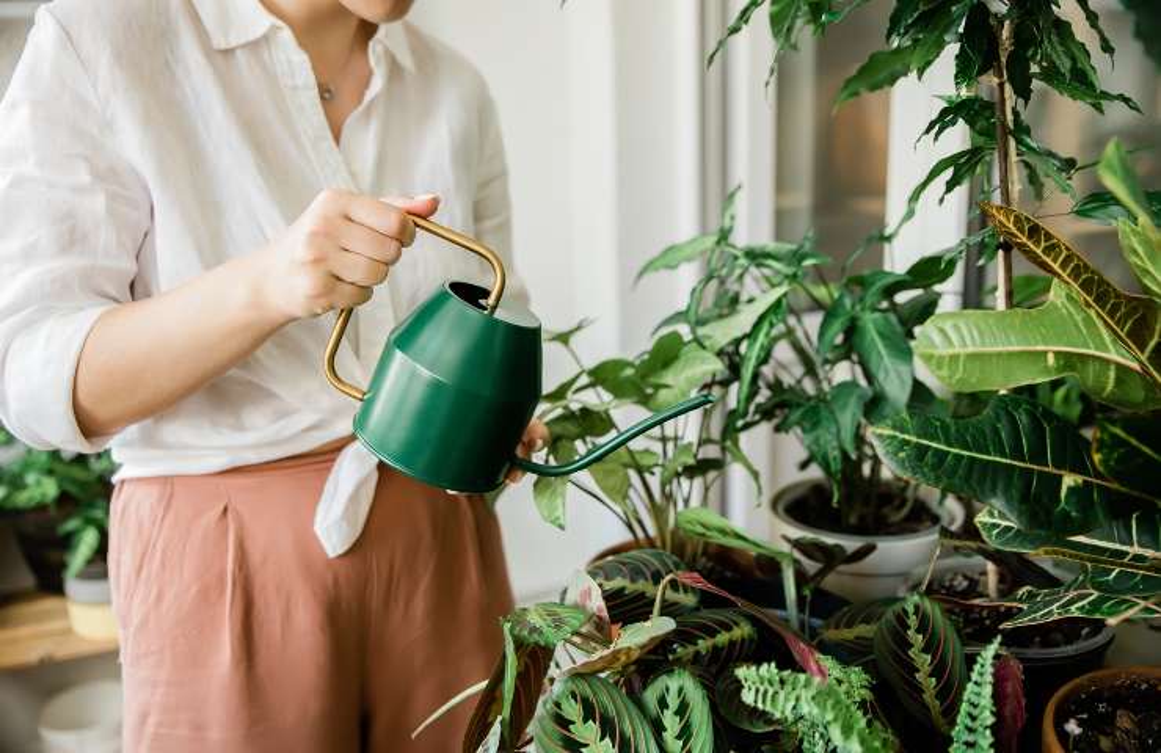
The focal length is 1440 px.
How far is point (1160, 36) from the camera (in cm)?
157.5
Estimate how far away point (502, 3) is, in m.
2.13
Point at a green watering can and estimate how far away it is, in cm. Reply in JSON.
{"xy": [462, 386], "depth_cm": 103.2}
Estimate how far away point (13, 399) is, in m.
1.18
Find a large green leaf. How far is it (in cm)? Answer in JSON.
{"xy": [1009, 465], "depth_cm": 95.3}
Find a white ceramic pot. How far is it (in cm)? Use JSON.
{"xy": [879, 560], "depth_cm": 153.6}
